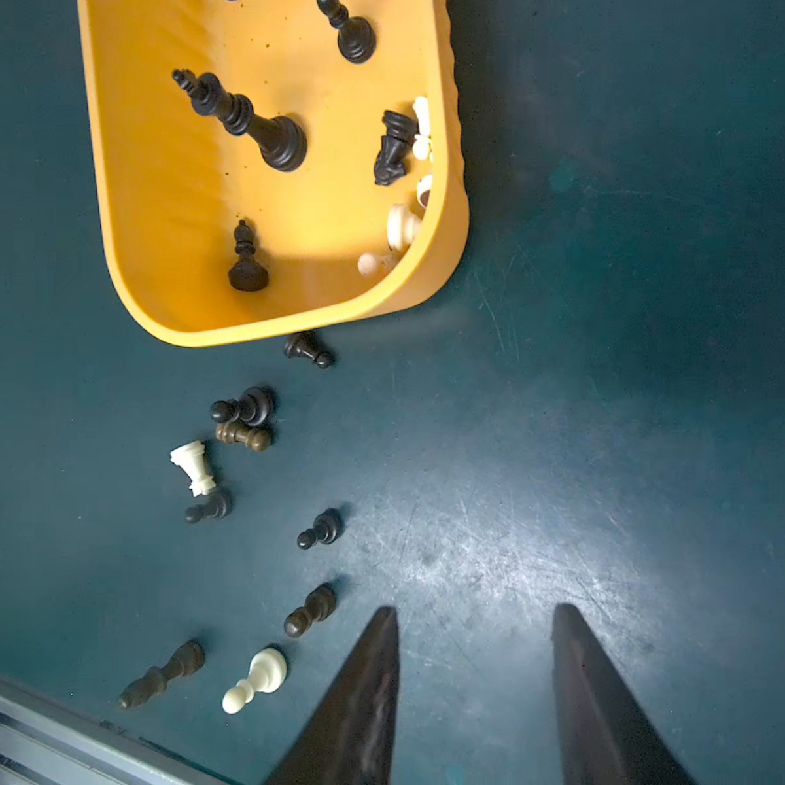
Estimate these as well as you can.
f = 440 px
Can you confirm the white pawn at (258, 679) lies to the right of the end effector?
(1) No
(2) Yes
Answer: (1)
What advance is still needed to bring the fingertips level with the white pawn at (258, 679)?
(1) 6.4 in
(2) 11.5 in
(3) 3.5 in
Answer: (3)
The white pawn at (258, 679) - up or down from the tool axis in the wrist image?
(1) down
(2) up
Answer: (1)
